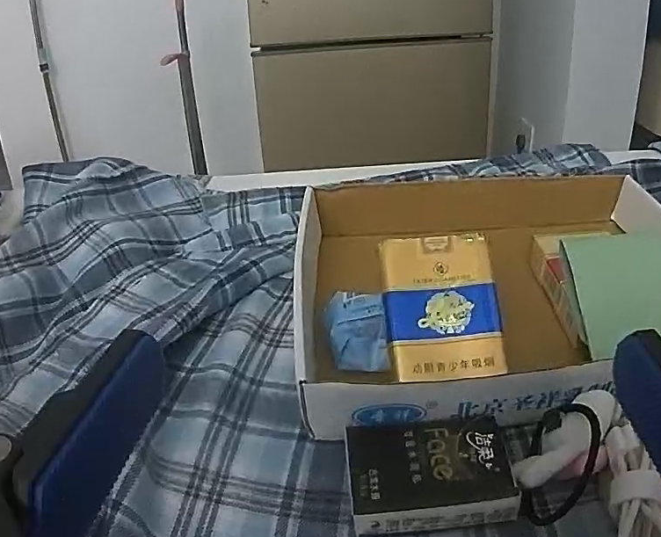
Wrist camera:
(1) distance camera point (432, 212)
Options: 1416 mm | 2743 mm | 731 mm | 377 mm
Solution: 377 mm
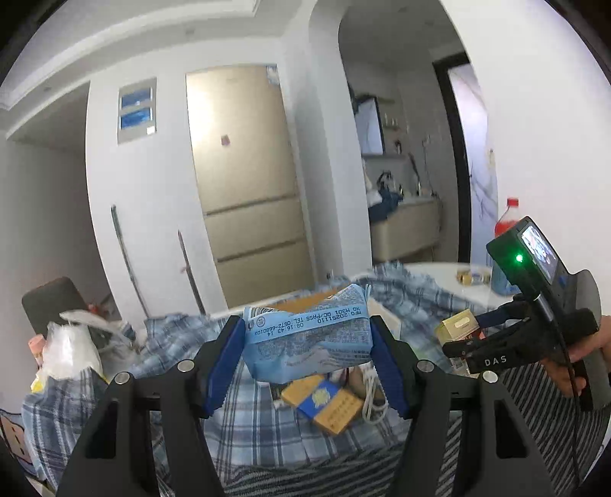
(2) distance camera point (398, 362)
Options: 156 mm | 75 mm
Solution: 75 mm
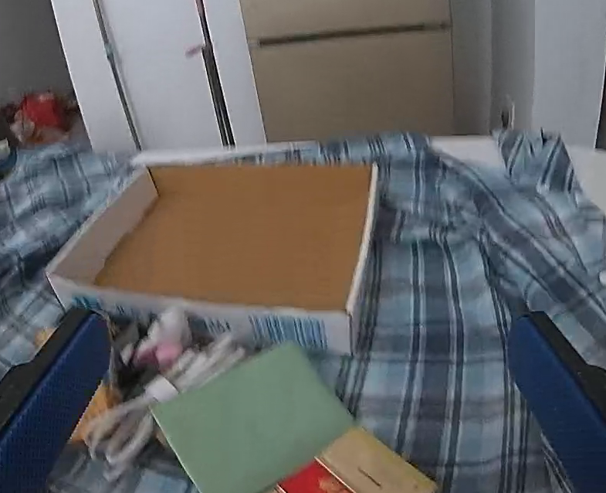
(3) distance camera point (567, 167)
Options: 422 mm | 242 mm | 1281 mm | 735 mm
Solution: 422 mm
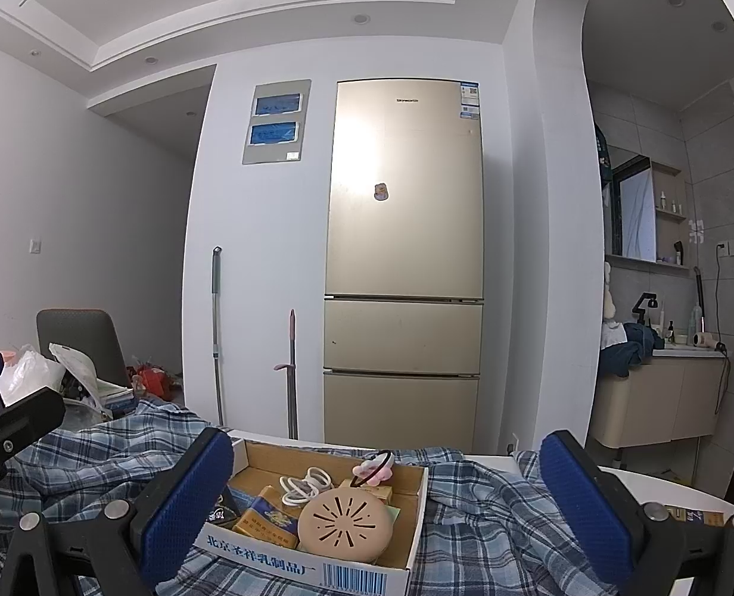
(4) distance camera point (601, 516)
Options: 258 mm | 63 mm | 127 mm | 525 mm
Solution: 63 mm
